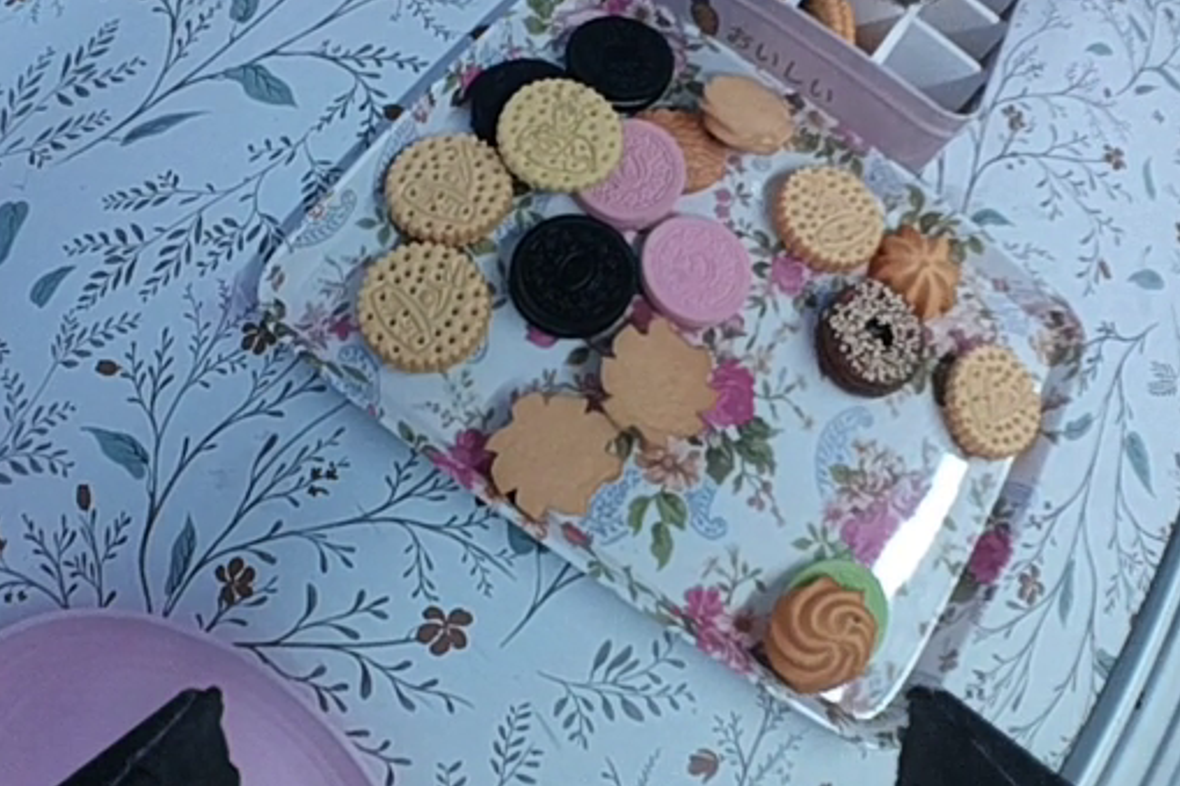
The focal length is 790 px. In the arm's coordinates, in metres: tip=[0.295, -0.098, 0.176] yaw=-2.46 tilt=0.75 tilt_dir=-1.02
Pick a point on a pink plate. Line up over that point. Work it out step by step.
Pink plate: at (35, 773)
Going straight down, the gripper lands at: (508, 643)
Offset right in the picture ≈ -0.175 m
Offset up in the picture ≈ -0.062 m
Picture right, in the arm's axes = (cos(yaw), sin(yaw)) = (cos(-2.46), sin(-2.46)) = (-0.777, -0.630)
Picture up, in the arm's axes = (-sin(yaw), cos(yaw)) = (0.630, -0.777)
Move = offset right × picture right + offset up × picture up = -0.175 × (-0.777, -0.630) + (-0.062) × (0.630, -0.777) = (0.097, 0.158) m
New position = tip + move = (0.295, -0.098) + (0.097, 0.158) = (0.392, 0.060) m
Distance to move = √(0.097² + 0.158²) = 0.185 m
Lined up already (within 0.02 m)? 0.185 ≥ 0.02, so no
